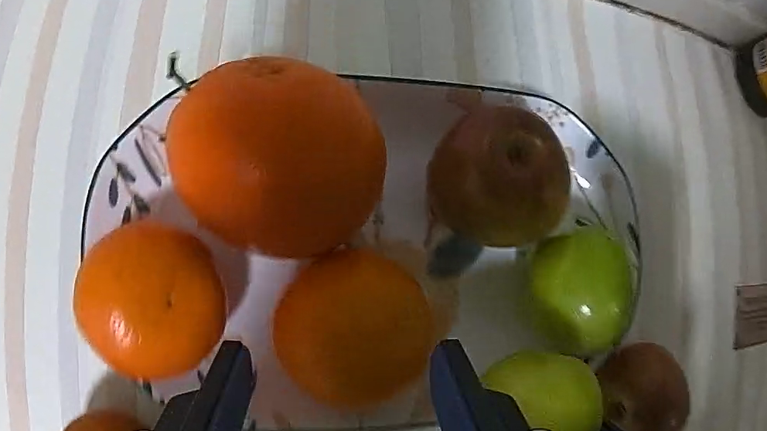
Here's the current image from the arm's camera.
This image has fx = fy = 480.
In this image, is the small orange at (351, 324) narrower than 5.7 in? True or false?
true
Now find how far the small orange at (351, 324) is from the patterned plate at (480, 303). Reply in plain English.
Around 3.4 in.
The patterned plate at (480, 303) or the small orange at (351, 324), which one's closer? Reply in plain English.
The small orange is closest.
